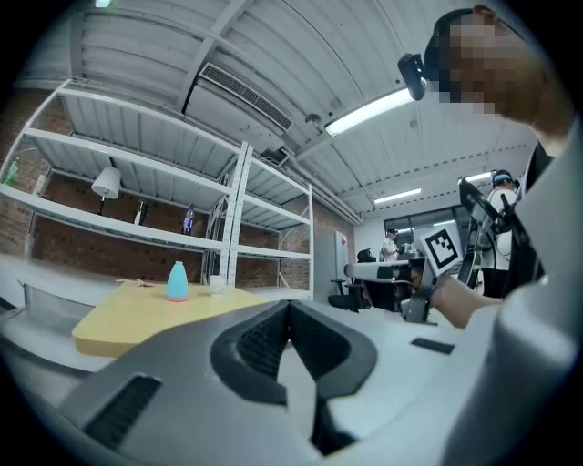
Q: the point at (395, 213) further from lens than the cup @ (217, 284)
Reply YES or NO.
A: YES
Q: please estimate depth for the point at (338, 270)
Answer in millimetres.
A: 2170 mm
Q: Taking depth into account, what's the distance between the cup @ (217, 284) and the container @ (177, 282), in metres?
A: 0.182 m
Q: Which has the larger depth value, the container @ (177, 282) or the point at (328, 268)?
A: the point at (328, 268)
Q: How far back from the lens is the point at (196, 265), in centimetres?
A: 122.1 cm
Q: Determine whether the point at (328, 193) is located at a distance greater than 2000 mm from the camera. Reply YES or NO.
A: YES
